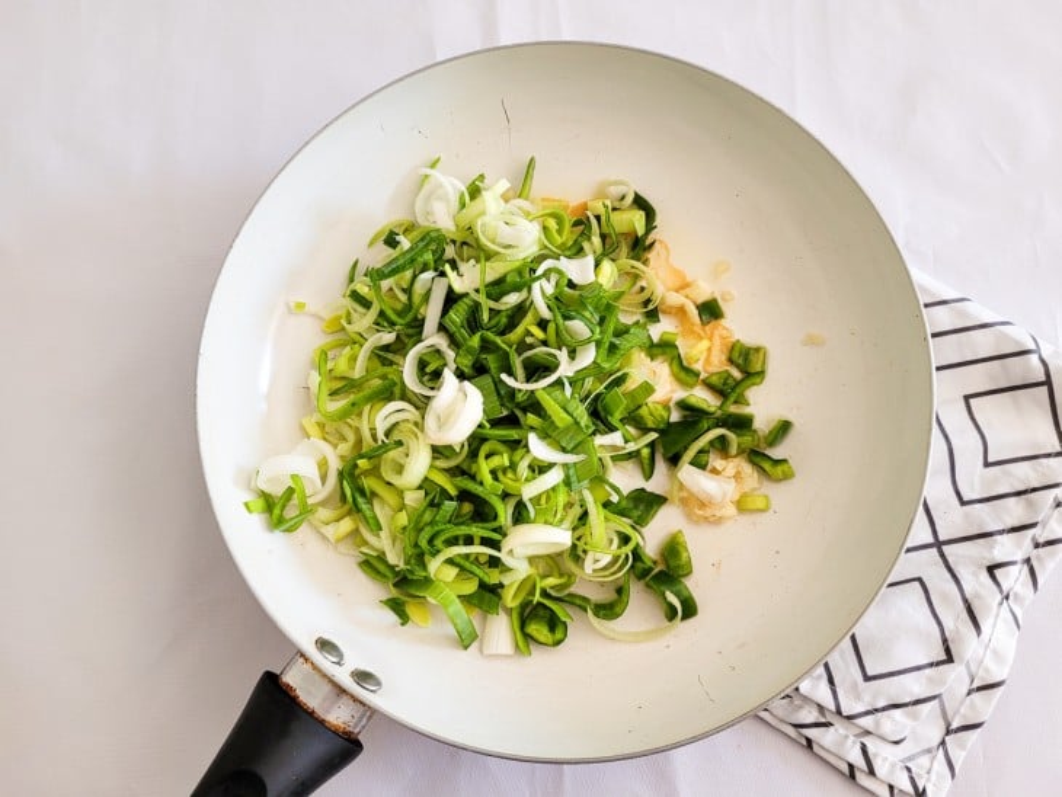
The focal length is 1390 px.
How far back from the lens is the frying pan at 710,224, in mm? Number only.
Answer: 559
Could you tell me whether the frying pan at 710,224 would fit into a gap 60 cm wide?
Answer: Yes.
